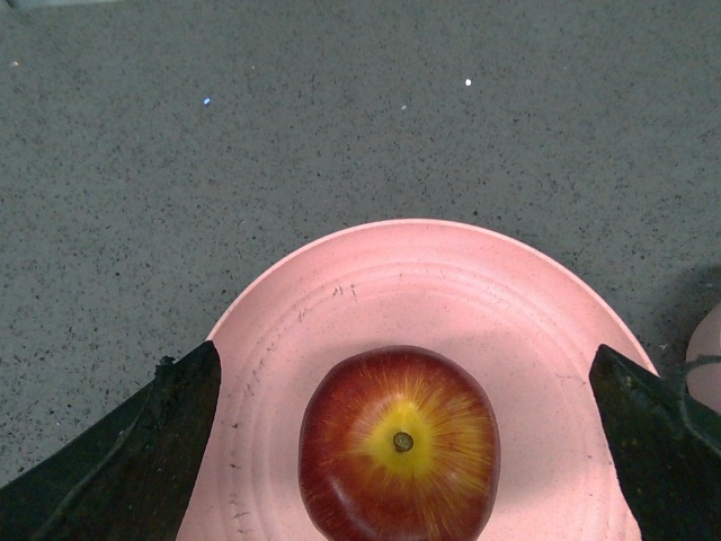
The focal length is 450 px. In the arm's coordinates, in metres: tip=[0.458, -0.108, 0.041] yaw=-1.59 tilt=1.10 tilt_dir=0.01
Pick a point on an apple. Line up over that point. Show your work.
Apple: pixel (399, 459)
Where the gripper would land: (396, 430)
Gap right in the image ~ 0.001 m
Gap up in the image ~ -0.009 m
Image right, in the arm's axes = (cos(yaw), sin(yaw)) = (cos(-1.59), sin(-1.59)) = (-0.019, -1.000)
Image up, in the arm's axes = (-sin(yaw), cos(yaw)) = (1.000, -0.019)
Move = gap right * image right + gap up * image up = 0.001 * (-0.019, -1.000) + (-0.009) * (1.000, -0.019) = (-0.009, -0.001) m
New position = tip + move = (0.458, -0.108) + (-0.009, -0.001) = (0.449, -0.109) m
Distance to move = sqrt((-0.009)**2 + (-0.001)**2) = 0.009 m
Lined up before the move (within 0.02 m)? 0.009 < 0.02, so yes
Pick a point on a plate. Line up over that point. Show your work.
Plate: pixel (462, 292)
Where the gripper would land: (396, 430)
Gap right in the image ~ 0.041 m
Gap up in the image ~ 0.088 m
Image right, in the arm's axes = (cos(yaw), sin(yaw)) = (cos(-1.59), sin(-1.59)) = (-0.019, -1.000)
Image up, in the arm's axes = (-sin(yaw), cos(yaw)) = (1.000, -0.019)
Move = gap right * image right + gap up * image up = 0.041 * (-0.019, -1.000) + 0.088 * (1.000, -0.019) = (0.087, -0.043) m
New position = tip + move = (0.458, -0.108) + (0.087, -0.043) = (0.545, -0.151) m
Distance to move = sqrt(0.087**2 + (-0.043)**2) = 0.097 m
Lined up before the move (within 0.02 m)? 0.097 >= 0.02, so no
